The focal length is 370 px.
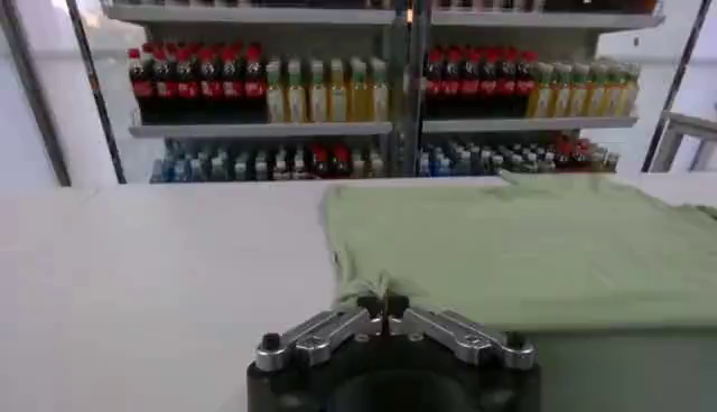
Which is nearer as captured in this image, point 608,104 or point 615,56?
point 608,104

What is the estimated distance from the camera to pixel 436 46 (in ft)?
4.88

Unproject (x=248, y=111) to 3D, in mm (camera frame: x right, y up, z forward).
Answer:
(-389, 347, 1287)

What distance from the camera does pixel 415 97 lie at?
120.8 cm

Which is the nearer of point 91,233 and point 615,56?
point 91,233

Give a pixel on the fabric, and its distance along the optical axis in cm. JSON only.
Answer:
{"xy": [527, 247], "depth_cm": 47.2}

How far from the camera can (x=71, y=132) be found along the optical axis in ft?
5.97

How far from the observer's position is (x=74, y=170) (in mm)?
1889

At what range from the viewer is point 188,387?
0.28m

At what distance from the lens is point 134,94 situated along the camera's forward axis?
1199 mm

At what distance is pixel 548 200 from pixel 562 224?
0.08m

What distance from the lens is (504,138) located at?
1.65 meters

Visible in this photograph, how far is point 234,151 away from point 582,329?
4.522 ft

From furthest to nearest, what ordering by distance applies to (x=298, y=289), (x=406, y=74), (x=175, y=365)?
(x=406, y=74) → (x=298, y=289) → (x=175, y=365)

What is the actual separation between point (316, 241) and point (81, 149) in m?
1.96

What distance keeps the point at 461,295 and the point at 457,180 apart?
32.0cm

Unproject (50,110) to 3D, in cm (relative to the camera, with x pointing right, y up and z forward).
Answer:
(-148.9, 48.6, 176.9)

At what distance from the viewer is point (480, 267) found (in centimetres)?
43.1
